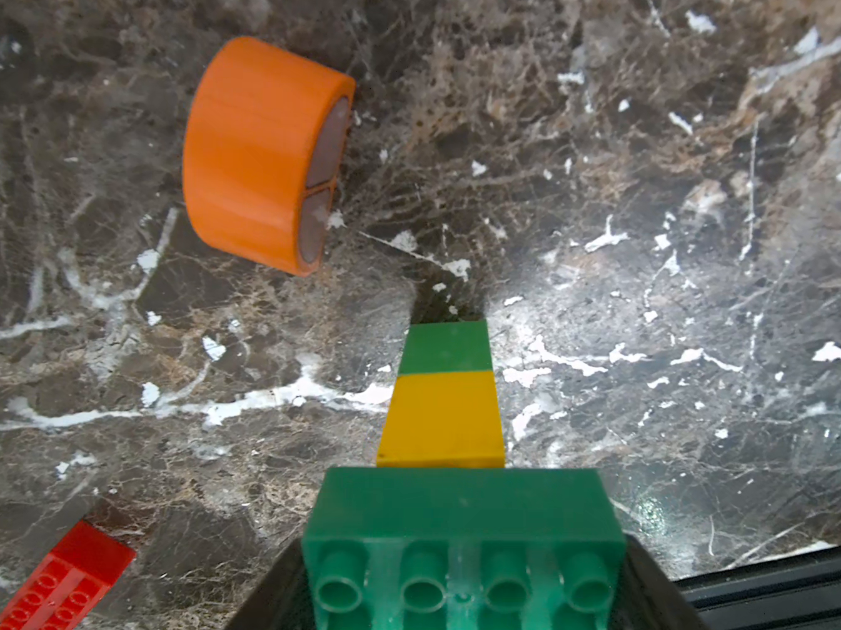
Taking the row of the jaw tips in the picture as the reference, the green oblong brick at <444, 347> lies above it.
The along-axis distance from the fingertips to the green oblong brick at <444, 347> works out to 67 millimeters.
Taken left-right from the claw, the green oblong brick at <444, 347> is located 5 millimeters left.
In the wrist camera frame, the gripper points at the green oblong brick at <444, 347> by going up.
